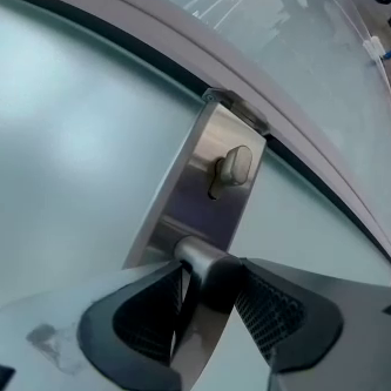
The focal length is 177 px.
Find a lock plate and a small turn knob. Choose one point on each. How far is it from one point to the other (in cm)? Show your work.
Lock plate: at (196, 190), depth ~ 12.1 cm
Small turn knob: at (233, 165), depth ~ 12.1 cm
Difference across the image ~ 3.1 cm
Depth difference = 12.1 - 12.1 = 0.0 cm
Straight-line distance = sqrt(difference across the image**2 + depth difference**2) = sqrt(3.1**2 + 0.0**2) = 3.1 cm
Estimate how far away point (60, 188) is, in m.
0.14
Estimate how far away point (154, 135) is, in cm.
17.7
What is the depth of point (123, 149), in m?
0.16
